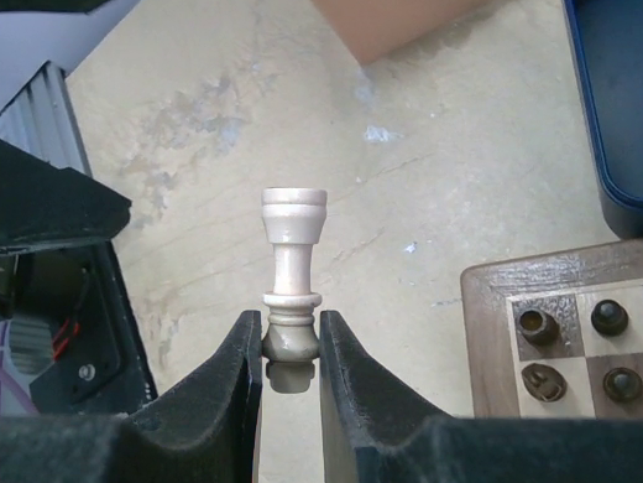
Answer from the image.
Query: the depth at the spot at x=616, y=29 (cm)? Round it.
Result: Roughly 32 centimeters.
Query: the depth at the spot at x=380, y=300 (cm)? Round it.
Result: Roughly 34 centimeters.
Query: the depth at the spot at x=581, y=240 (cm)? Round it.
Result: Roughly 30 centimeters.
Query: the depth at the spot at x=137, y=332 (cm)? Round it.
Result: Roughly 44 centimeters.
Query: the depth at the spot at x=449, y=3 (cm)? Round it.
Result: Roughly 36 centimeters.
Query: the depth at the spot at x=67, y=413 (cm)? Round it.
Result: Roughly 44 centimeters.
